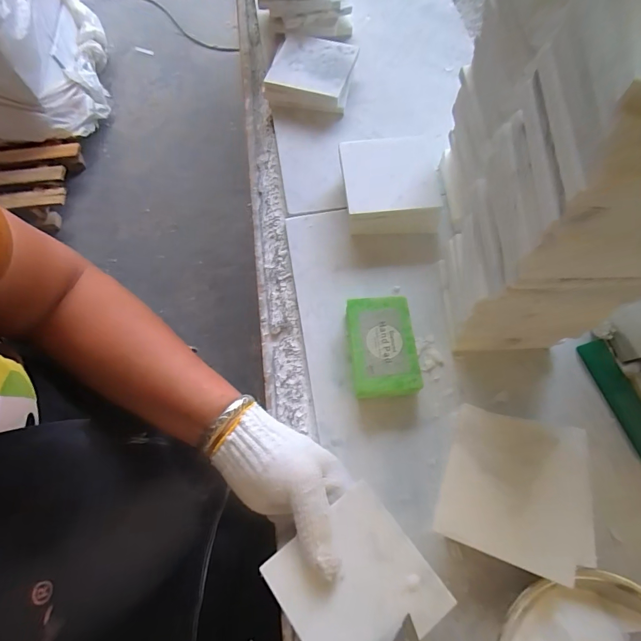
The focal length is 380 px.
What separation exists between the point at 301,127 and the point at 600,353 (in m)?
0.439

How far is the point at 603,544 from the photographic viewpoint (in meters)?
0.315

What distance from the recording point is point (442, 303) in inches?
15.59

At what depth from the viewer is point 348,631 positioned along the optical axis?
0.850 feet

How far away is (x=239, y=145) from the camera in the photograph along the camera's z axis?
158.2 centimetres

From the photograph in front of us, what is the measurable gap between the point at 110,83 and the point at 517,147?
6.370 ft

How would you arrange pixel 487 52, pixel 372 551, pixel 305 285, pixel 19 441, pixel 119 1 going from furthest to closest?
pixel 119 1
pixel 305 285
pixel 487 52
pixel 372 551
pixel 19 441

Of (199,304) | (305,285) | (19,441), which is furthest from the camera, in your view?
(199,304)

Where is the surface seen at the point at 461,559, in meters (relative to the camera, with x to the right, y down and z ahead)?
(0.117, 0.198, 0.313)

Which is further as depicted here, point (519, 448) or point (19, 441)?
point (519, 448)

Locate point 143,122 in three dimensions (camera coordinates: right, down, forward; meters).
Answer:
(-0.732, -0.818, 1.562)

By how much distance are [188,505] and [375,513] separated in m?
0.242

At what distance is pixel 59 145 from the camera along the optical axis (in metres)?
1.365

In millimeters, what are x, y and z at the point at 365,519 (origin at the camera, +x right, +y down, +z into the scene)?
(34, 151, 286)

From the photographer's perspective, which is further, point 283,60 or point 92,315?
point 283,60

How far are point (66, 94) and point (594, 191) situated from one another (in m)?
1.793

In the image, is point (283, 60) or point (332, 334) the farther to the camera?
point (283, 60)

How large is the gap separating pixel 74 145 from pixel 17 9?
37.9 centimetres

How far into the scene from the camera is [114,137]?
154.7 centimetres

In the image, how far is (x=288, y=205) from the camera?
460mm

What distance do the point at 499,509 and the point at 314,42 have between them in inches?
23.14

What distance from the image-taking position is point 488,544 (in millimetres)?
278

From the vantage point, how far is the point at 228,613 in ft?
1.478
